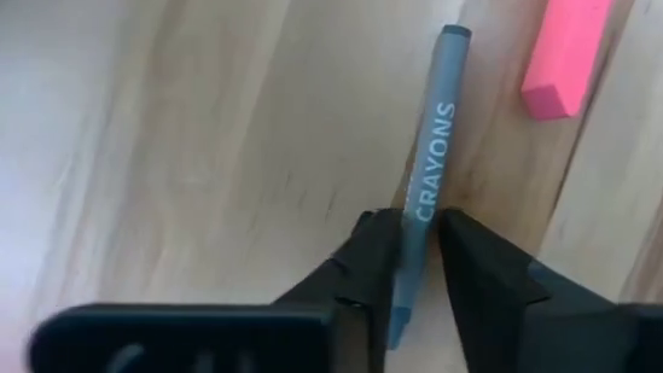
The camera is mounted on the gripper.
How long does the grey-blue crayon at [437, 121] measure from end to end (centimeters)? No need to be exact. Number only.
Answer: 8
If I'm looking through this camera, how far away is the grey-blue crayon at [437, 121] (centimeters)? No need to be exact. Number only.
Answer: 9
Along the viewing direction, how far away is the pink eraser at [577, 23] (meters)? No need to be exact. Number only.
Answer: 0.08
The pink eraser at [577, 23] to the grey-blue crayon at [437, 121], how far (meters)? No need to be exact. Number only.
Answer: 0.04
